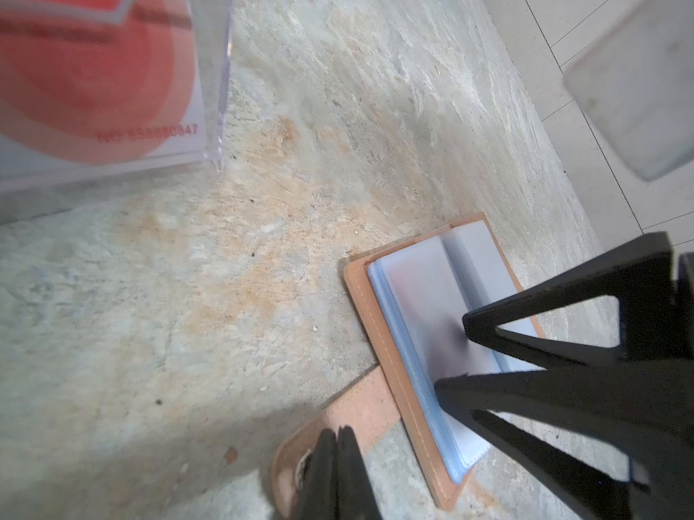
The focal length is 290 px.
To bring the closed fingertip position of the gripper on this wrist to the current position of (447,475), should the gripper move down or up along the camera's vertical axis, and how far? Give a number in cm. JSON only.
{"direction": "down", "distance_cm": 2.8}

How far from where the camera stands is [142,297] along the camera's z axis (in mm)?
79

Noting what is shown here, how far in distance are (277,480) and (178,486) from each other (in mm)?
26

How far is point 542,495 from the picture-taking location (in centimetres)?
17.0

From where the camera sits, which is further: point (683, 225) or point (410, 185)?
point (683, 225)

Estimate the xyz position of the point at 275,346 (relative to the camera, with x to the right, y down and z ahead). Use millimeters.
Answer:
(-25, 28, 98)

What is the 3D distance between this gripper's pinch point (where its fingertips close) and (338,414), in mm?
9

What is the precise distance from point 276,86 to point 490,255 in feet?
0.537

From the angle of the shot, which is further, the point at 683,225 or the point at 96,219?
the point at 683,225

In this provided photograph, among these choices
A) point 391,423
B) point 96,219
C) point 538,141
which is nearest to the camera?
point 96,219

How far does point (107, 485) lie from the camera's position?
6.2 centimetres

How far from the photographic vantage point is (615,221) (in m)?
0.529

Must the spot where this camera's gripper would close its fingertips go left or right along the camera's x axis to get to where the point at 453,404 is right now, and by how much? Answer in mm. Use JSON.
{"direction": "right", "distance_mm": 46}

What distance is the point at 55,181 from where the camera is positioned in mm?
74

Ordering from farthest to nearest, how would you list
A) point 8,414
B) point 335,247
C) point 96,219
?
point 335,247 > point 96,219 > point 8,414

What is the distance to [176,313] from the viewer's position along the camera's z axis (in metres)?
0.083

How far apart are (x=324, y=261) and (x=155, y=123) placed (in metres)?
0.073

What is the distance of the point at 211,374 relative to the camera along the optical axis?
0.082 meters

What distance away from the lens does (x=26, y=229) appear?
0.068m

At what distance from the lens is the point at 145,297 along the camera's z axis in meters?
0.079

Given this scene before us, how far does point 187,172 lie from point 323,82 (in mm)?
105

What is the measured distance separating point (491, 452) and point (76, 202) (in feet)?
0.657

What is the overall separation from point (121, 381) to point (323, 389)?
6.0cm

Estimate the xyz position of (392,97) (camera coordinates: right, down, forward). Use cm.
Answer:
(3.2, -10.7, 21.2)

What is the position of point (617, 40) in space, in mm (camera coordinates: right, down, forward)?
(425, -323, 489)

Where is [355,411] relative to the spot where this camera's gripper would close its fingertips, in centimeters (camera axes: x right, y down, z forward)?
(0.6, -0.2, 1.2)
